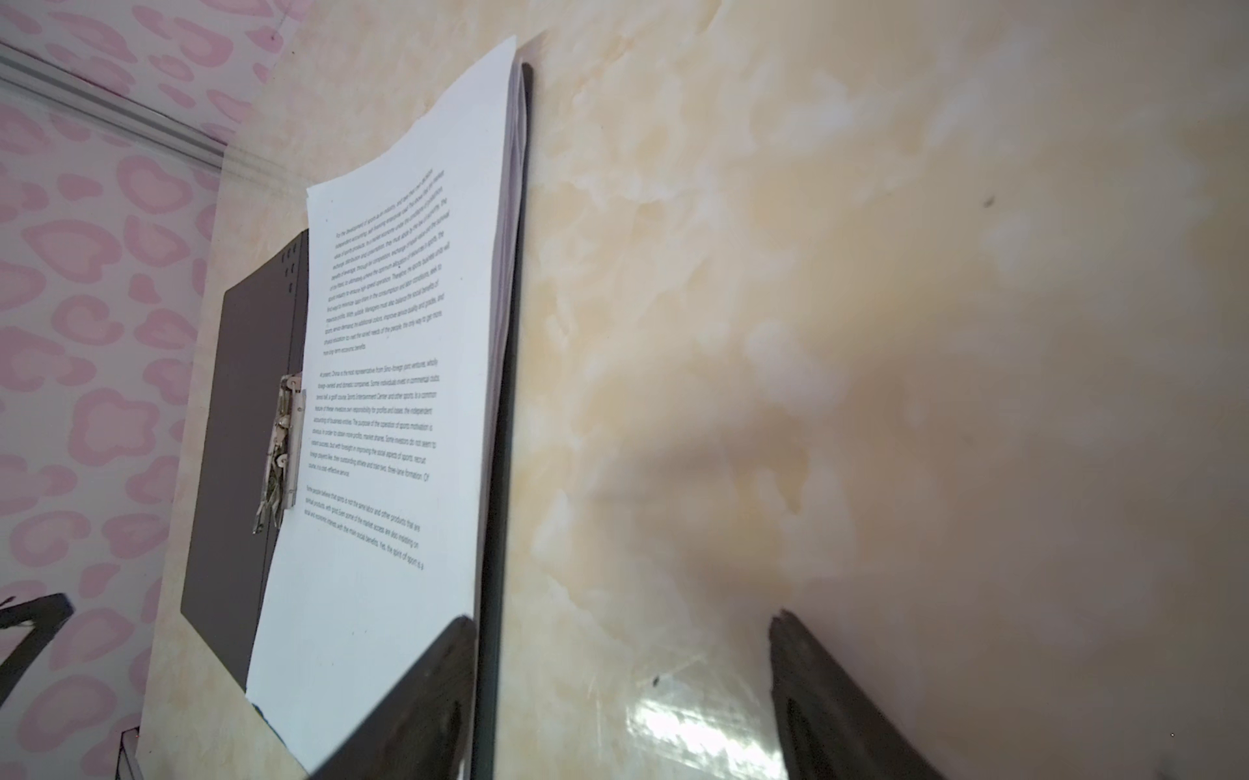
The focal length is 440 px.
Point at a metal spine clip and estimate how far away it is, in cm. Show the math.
Pixel: (288, 420)
Edges: (272, 521), (299, 374)
Span in pixels = sqrt((299 - 272)**2 + (521 - 374)**2) = 149 px
Real span ~ 9.5 cm
Depth = focal length * real span / span in pixels = 440 * 9.5 / 149 = 28.1 cm
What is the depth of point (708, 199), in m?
0.118
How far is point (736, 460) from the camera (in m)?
0.105
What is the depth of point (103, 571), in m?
0.541
